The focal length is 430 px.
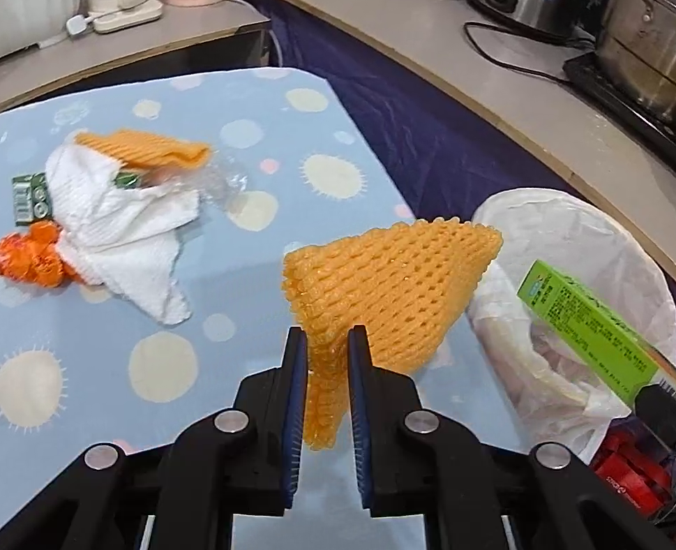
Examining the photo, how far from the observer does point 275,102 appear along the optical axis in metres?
0.474

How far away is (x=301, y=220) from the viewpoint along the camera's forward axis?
0.378 m

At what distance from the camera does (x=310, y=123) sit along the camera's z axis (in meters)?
0.461

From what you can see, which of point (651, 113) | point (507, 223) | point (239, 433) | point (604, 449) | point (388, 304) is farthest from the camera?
point (604, 449)

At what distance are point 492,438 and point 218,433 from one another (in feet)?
0.908

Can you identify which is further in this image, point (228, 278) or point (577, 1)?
point (577, 1)

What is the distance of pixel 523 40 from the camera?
67.1 cm

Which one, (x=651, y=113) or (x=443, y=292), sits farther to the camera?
(x=651, y=113)

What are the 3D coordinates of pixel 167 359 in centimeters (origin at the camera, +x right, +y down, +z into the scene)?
(-12.0, 6.3, 28.6)

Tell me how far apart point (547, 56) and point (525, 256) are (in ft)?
1.408

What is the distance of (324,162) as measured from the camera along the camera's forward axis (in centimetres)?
42.8

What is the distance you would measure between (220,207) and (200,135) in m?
0.103

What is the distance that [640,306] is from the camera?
0.394 metres

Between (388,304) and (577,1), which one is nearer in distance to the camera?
(388,304)

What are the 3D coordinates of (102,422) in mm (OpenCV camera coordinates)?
(-158, 105, 248)

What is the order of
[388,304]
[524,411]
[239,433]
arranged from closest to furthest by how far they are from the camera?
1. [239,433]
2. [388,304]
3. [524,411]

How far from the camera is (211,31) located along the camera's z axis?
64.2 cm

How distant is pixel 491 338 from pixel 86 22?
0.805 metres

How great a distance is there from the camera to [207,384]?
282 mm

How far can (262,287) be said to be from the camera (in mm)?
334

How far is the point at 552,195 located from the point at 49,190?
0.478 meters

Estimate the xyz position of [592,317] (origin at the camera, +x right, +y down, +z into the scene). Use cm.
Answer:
(14.4, 2.7, 21.2)

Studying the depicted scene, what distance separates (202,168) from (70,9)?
1.830 feet
